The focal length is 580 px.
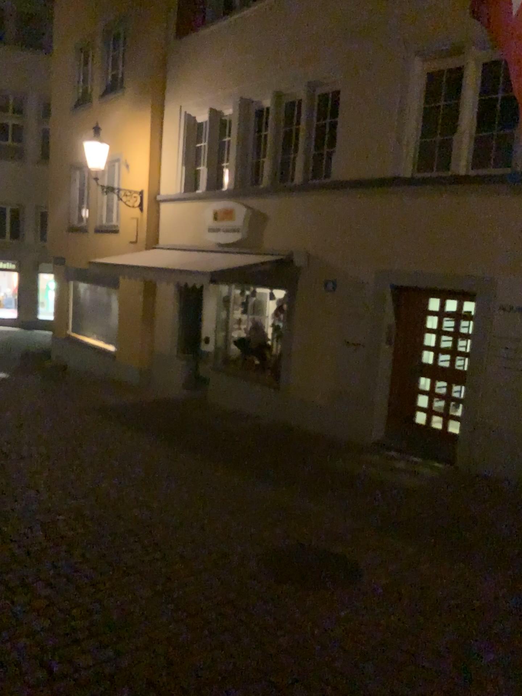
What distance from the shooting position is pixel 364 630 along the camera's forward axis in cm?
319

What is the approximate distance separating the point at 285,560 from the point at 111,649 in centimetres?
150

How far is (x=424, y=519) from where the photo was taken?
16.4 feet

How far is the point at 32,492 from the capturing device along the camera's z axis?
16.4 ft

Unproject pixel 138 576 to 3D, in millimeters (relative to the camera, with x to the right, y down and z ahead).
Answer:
(-749, 1458, 3607)

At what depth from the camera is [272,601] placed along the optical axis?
135 inches

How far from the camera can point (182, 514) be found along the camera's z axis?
4754 millimetres

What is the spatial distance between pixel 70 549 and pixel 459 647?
2.48m

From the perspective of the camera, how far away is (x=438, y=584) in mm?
3832

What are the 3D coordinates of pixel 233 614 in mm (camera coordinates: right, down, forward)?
(-145, 1525, 3250)

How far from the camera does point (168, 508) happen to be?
15.9 ft

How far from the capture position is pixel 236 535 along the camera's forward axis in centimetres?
439

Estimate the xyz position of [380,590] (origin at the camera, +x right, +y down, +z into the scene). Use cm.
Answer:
(76, 158, 369)

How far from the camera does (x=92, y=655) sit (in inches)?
109
